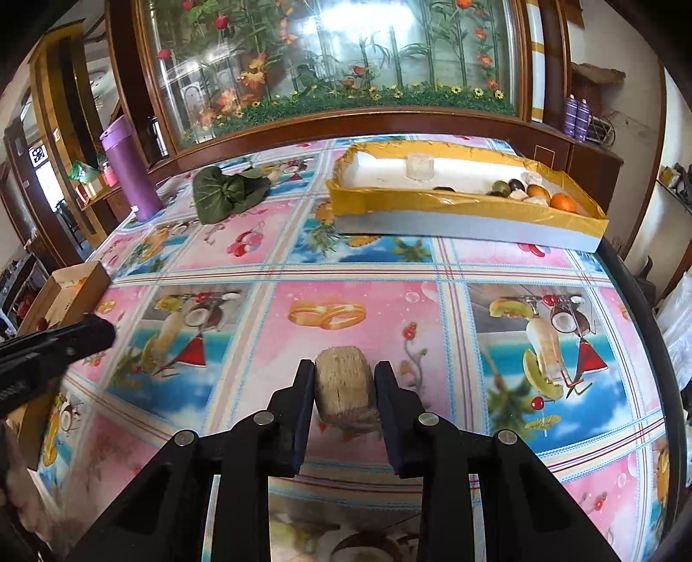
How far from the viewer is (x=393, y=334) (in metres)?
0.164

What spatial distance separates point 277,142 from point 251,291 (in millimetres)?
1133

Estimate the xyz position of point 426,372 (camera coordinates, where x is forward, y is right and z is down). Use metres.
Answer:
(0.144, 0.048, 0.042)

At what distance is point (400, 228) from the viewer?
0.731ft

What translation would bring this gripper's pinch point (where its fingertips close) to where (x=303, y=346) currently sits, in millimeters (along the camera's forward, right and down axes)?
(38, -26, -5)

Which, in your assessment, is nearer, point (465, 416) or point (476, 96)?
point (465, 416)

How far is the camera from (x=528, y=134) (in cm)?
81.4

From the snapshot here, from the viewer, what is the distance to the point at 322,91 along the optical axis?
0.934 m

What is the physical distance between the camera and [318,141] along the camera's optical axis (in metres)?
0.431

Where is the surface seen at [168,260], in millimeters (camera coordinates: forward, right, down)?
(270, -210, -45)

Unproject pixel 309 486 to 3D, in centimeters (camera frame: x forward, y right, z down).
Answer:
(10.8, -1.7, 9.5)

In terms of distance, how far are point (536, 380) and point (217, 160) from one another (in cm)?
147.0

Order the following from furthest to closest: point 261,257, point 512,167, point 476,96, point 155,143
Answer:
point 155,143 > point 476,96 > point 512,167 > point 261,257

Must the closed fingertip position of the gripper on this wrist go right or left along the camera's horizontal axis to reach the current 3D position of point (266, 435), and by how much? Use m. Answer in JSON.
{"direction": "left", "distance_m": 0.024}

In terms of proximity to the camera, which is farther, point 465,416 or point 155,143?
point 155,143

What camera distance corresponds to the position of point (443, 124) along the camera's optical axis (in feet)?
2.958

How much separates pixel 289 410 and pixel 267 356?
0.086 meters

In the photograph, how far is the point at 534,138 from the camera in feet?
2.655

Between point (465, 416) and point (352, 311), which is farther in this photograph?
point (352, 311)

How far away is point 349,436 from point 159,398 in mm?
138

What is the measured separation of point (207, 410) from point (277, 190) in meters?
0.302

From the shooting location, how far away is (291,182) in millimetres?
359

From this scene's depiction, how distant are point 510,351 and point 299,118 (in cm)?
120.3

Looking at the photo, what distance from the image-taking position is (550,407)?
0.111 metres

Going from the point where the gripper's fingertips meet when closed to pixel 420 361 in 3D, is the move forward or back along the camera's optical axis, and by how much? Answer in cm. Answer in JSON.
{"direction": "forward", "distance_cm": 2.0}

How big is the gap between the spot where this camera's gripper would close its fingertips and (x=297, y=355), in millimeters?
45

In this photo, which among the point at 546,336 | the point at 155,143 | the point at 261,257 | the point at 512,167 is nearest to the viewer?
the point at 546,336
